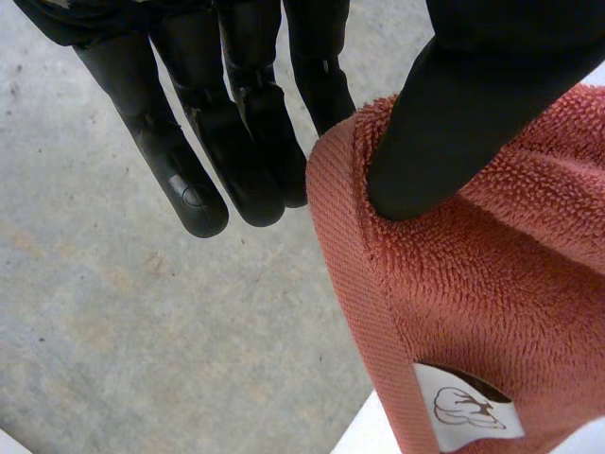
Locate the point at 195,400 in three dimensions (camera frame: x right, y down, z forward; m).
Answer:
(-0.170, 0.267, 0.579)

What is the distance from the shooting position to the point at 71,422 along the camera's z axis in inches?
21.96

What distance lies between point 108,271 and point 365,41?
604mm

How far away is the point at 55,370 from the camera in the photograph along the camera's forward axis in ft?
1.852

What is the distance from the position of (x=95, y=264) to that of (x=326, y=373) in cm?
41.1

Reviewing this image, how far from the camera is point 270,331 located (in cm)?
60.3

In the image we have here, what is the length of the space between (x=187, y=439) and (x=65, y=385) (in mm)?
204

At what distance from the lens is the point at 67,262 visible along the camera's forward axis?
585 millimetres

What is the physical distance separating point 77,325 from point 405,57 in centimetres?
72.9

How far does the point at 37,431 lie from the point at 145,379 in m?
0.168

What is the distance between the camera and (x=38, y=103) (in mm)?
611

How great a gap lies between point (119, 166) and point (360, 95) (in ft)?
1.427

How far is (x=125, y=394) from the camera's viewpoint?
570mm

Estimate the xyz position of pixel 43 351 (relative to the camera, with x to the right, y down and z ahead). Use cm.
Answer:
(-39.9, 18.7, 56.6)

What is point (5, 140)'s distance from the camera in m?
0.598

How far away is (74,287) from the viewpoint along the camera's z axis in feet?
1.907

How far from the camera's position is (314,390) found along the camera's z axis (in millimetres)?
599

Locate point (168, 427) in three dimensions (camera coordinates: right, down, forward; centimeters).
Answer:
(-20.9, 30.6, 57.0)
